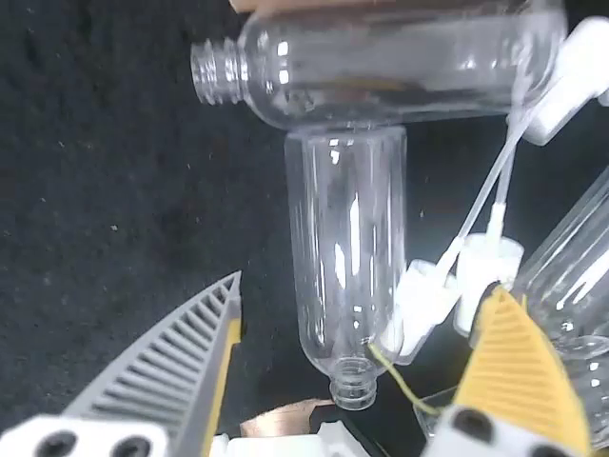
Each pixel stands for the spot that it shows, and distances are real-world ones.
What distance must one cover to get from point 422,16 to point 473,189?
7.7 cm

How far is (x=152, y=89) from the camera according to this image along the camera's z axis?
0.167 metres

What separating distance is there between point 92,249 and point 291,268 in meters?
0.084

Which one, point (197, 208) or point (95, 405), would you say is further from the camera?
point (197, 208)

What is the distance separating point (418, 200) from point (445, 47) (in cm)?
6.6

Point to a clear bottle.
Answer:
(347,189)

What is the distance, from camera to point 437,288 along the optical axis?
0.555 feet

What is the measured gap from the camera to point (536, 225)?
0.595 feet

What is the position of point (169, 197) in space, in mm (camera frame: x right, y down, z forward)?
(-51, -10, 177)

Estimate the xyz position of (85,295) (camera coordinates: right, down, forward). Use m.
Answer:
(-0.090, 0.031, 0.187)

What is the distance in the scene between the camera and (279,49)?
13.2 cm

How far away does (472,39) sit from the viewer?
12.7cm

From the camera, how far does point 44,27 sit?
0.161 metres

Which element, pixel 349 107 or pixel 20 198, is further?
pixel 20 198

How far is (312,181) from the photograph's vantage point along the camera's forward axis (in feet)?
0.470

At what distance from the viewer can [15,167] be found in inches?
6.81

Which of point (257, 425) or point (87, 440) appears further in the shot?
point (257, 425)

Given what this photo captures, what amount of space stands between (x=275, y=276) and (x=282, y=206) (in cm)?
3.1
